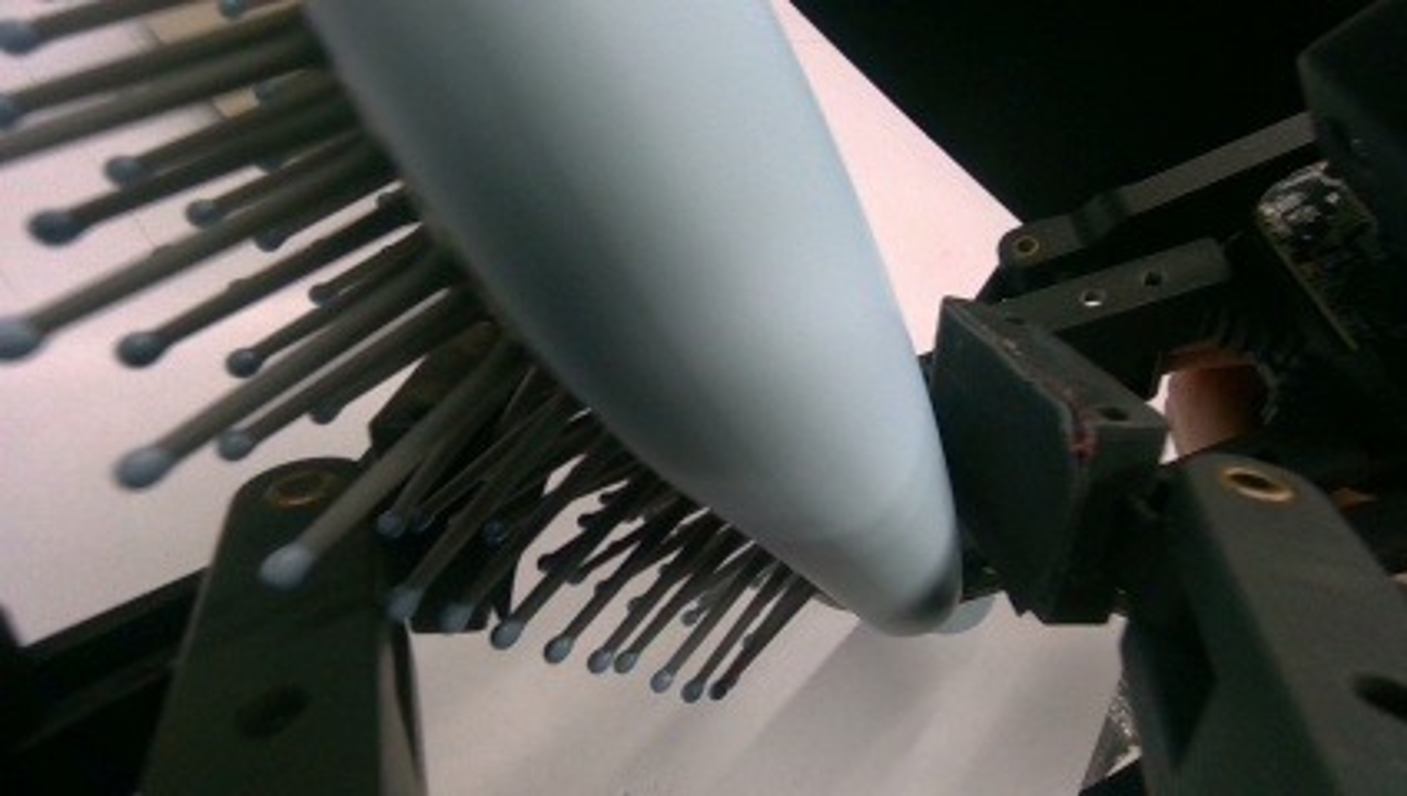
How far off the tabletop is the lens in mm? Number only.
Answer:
173
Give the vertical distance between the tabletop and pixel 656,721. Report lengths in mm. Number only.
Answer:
0
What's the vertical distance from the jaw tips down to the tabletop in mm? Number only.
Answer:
102
